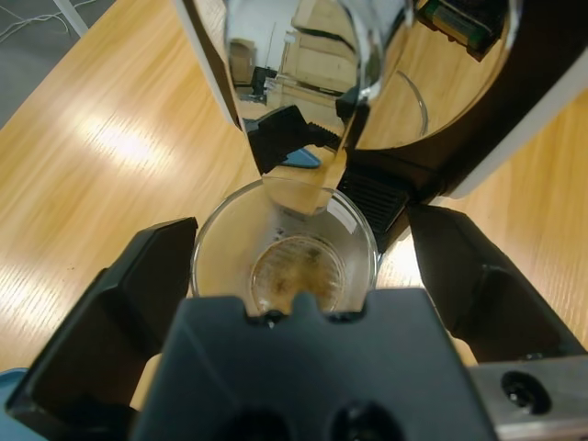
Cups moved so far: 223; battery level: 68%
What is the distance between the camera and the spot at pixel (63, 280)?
About 22 centimetres.
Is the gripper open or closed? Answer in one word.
Open
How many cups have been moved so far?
So far, 223 cups have been moved.
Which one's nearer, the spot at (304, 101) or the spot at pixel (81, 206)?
The spot at (304, 101).
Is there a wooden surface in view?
Yes, there is.
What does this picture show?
A dark gripper is positioned around a clear round cup on a light wooden table, with a shiny reflective object just beyond it.
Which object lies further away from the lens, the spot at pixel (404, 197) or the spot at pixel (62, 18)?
The spot at pixel (62, 18).
